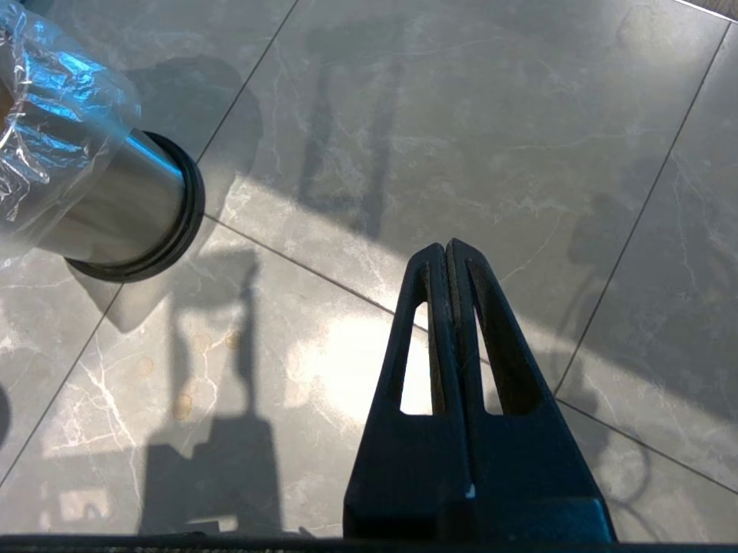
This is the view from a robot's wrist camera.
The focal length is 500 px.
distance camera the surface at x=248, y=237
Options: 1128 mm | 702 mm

702 mm

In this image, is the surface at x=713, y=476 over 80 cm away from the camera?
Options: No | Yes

No

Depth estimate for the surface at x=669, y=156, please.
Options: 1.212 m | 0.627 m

0.627 m

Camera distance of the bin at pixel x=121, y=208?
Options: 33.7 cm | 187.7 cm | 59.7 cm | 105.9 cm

59.7 cm

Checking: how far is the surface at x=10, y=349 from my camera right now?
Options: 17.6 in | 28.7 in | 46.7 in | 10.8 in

28.7 in

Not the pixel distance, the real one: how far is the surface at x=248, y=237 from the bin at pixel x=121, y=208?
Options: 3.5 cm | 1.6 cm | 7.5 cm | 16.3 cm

16.3 cm

